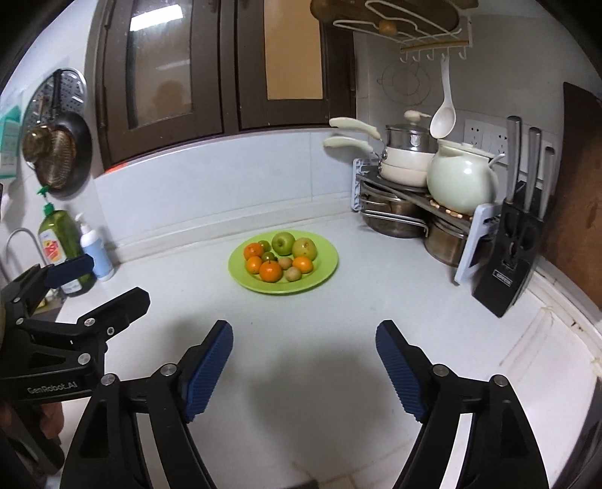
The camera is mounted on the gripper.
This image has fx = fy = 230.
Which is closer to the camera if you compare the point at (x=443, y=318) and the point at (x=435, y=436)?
the point at (x=435, y=436)
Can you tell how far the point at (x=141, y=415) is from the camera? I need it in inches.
7.6 inches
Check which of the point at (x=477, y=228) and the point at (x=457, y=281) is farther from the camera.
the point at (x=457, y=281)
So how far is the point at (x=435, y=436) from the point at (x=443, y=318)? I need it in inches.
13.6 inches
